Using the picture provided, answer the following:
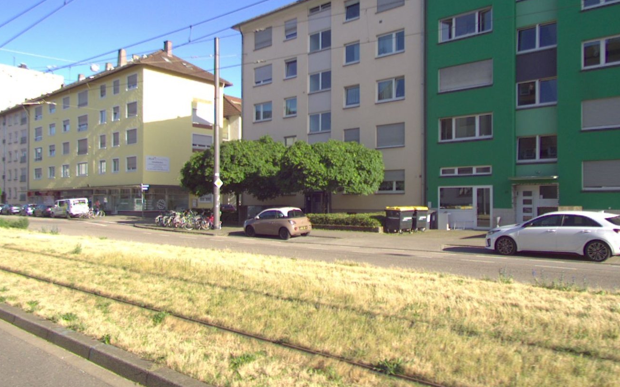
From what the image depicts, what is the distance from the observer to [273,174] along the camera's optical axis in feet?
104

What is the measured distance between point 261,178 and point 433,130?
10.9 metres

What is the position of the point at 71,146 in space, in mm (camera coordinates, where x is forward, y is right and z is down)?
(59005, -29499, -5692)

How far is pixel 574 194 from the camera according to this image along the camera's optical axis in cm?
2270

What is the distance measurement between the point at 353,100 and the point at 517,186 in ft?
39.1

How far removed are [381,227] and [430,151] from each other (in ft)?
20.9

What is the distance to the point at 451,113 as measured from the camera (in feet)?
87.7

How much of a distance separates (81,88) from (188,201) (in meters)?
20.1

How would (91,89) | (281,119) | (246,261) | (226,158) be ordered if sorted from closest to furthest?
(246,261) → (226,158) → (281,119) → (91,89)

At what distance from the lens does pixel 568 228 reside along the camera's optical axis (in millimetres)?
14531

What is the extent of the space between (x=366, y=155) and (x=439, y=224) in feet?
18.1

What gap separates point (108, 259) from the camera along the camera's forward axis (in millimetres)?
10348

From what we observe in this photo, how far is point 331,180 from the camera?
1008 inches

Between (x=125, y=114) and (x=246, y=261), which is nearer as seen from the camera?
(x=246, y=261)

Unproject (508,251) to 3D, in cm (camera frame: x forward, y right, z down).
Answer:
(1566, 652, 187)

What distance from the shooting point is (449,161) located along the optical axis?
26.8 meters

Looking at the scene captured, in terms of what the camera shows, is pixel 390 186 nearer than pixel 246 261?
No

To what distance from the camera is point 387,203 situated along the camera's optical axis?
96.4 feet

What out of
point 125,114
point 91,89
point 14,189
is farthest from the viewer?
point 14,189

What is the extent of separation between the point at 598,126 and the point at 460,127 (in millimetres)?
7969

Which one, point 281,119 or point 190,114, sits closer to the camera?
point 281,119

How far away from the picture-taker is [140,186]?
151ft

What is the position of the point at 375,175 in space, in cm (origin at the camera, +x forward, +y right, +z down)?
(2641, 362, -95)
